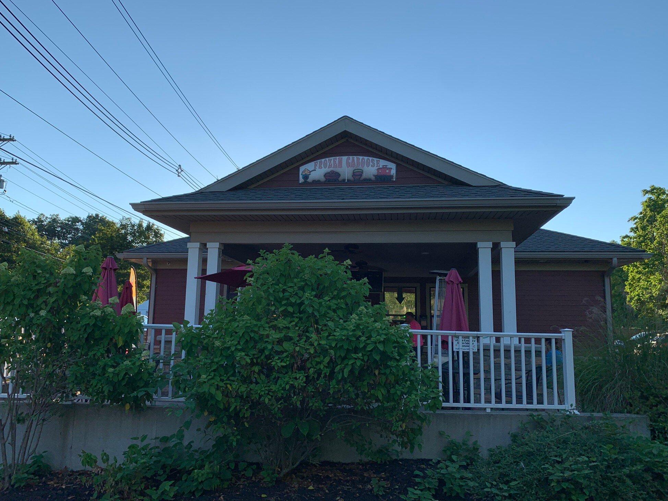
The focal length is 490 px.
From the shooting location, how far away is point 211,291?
8232 millimetres

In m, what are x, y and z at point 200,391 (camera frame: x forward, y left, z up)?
(4.03, 1.11, -1.17)

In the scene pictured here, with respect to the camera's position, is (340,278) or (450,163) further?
(450,163)

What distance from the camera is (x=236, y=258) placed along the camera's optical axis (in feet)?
35.2

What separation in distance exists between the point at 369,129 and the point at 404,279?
506 centimetres

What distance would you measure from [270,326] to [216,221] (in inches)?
173

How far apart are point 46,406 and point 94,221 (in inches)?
2218

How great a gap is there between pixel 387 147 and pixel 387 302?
5.15 metres

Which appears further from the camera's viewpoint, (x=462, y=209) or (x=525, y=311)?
(x=525, y=311)

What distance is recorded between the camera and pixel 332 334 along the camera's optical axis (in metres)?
4.22

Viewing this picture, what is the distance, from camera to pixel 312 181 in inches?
366

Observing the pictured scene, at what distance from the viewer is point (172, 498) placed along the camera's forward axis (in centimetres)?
419

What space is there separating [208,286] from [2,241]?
30.2 m

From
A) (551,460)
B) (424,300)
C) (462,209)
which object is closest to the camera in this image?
(551,460)

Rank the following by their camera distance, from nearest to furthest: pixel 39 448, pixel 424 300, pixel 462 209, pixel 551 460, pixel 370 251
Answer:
1. pixel 551 460
2. pixel 39 448
3. pixel 462 209
4. pixel 370 251
5. pixel 424 300

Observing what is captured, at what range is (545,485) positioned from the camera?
4.16 metres

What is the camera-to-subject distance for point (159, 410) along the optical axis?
5.18 meters

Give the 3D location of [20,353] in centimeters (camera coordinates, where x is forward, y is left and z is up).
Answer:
(466, 303, -100)

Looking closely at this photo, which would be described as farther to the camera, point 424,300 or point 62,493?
point 424,300

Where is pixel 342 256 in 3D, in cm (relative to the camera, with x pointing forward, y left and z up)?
(1086, -19, -14)

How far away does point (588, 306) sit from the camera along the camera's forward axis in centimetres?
1121

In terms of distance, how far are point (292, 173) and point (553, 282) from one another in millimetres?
6709

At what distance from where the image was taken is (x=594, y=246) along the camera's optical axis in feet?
36.9
